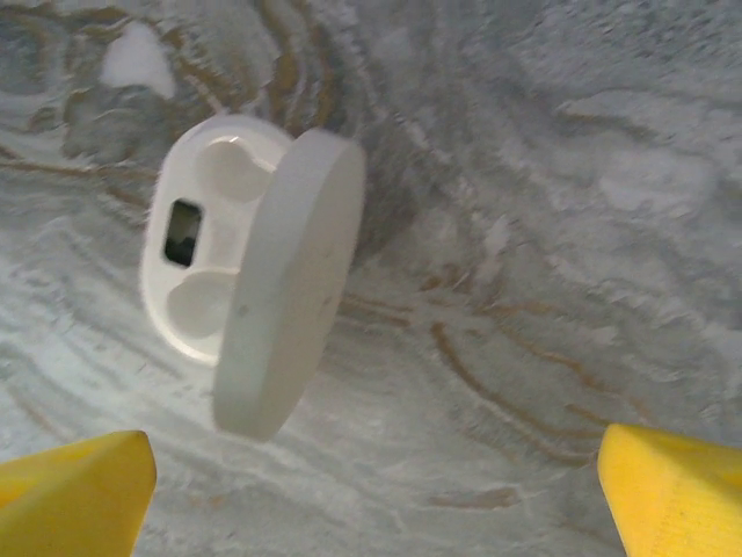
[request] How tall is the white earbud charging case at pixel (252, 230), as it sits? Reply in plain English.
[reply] Its top is 5.4 centimetres up.
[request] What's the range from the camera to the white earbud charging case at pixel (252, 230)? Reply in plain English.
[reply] The depth is 6.6 centimetres.
